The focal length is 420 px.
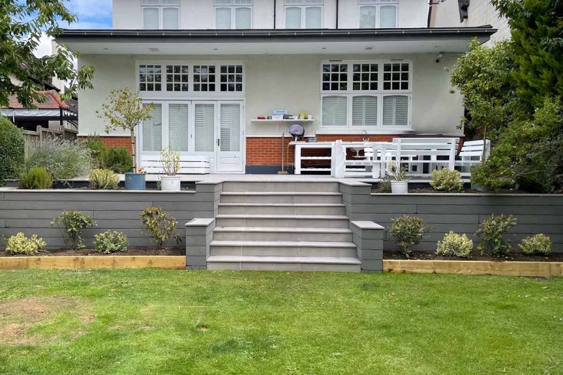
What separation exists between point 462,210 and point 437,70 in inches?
262

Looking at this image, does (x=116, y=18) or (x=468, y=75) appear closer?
(x=468, y=75)

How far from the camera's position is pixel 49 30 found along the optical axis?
6.61 meters

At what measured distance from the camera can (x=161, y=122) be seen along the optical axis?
1246 centimetres

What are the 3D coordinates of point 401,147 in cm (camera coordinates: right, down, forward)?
(243, -82, 858)

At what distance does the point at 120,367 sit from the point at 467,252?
16.9 ft

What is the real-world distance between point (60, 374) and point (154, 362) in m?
0.64

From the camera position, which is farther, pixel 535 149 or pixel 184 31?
pixel 184 31

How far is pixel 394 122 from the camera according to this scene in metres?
12.3

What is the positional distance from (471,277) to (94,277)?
5.09 meters

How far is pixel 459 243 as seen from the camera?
6.43m

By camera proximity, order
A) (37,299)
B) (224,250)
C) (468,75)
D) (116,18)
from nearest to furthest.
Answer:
(37,299) → (224,250) → (468,75) → (116,18)

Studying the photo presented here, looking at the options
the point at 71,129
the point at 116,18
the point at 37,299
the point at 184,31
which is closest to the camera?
the point at 37,299

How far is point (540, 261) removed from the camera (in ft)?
20.4

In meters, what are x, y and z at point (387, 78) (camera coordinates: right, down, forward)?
(3.08, -3.17, 12.27)

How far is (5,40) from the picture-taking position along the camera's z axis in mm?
5785

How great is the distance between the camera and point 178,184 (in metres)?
7.33

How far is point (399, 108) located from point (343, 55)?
224 cm

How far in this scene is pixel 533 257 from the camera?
6414 millimetres

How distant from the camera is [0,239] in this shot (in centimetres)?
680

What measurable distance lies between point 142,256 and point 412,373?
432 cm

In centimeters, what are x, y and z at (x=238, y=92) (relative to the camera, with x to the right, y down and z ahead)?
(-128, -280, 1238)

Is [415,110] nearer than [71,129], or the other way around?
[415,110]
